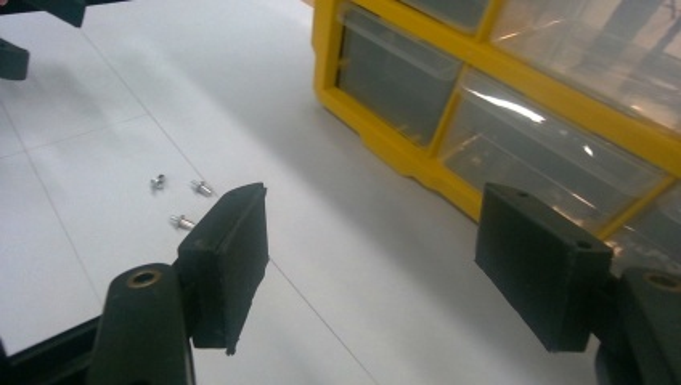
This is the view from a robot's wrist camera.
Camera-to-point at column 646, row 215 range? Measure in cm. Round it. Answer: 18
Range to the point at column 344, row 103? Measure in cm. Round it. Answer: 32
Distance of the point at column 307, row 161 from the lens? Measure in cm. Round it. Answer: 30
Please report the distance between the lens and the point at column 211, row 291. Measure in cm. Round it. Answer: 7
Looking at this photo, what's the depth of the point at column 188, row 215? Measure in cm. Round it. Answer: 25
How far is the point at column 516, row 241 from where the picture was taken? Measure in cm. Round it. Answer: 8
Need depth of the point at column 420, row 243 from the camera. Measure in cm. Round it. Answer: 26
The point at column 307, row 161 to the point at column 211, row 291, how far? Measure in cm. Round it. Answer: 24
